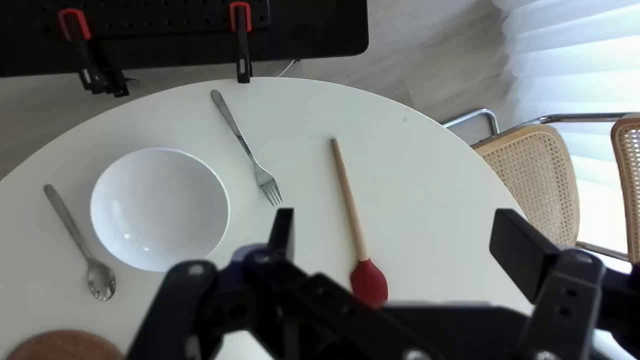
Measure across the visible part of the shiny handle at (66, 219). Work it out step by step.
Physical size ≈ 12.7 cm
Edge pixels: (46, 184), (91, 261)
Size in pixels = √((91 − 46)² + (261 − 184)²) = 89 px
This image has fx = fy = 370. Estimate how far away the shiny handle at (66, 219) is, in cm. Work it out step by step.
Depth = focal length × physical size / size in pixels = 370 × 12.7 / 89 = 52.8 cm
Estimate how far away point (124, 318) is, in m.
0.58
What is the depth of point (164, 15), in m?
0.51
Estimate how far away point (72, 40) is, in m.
0.47
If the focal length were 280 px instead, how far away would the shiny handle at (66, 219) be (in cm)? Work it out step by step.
Depth = focal length × physical size / size in pixels = 280 × 12.7 / 89 = 40.0 cm
